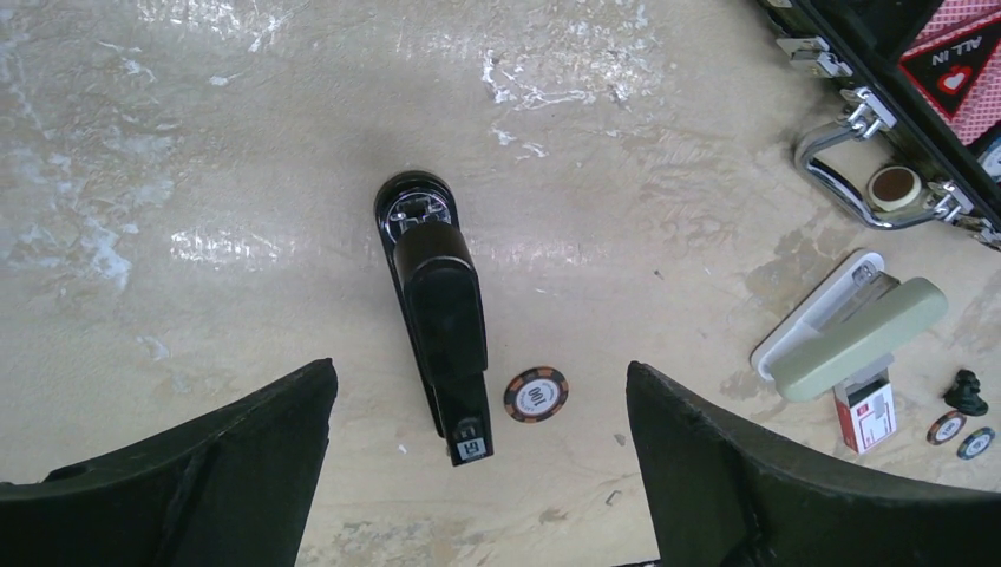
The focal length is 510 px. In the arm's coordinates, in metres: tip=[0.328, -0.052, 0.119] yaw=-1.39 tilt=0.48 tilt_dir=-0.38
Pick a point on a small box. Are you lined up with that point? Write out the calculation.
Small box: at (863, 398)
Going straight down, the gripper lands at: (455, 308)
Offset right in the image ≈ 0.320 m
Offset up in the image ≈ -0.150 m
Image right, in the arm's axes = (cos(yaw), sin(yaw)) = (cos(-1.39), sin(-1.39)) = (0.180, -0.984)
Image up, in the arm's axes = (-sin(yaw), cos(yaw)) = (0.984, 0.180)
Move = offset right × image right + offset up × image up = 0.320 × (0.180, -0.984) + (-0.150) × (0.984, 0.180) = (-0.090, -0.342) m
Goal = tip + move = (0.328, -0.052) + (-0.090, -0.342) = (0.238, -0.394) m
Distance to move = √((-0.090)² + (-0.342)²) = 0.354 m
Lined up (within 0.02 m)? 0.354 ≥ 0.02, so no
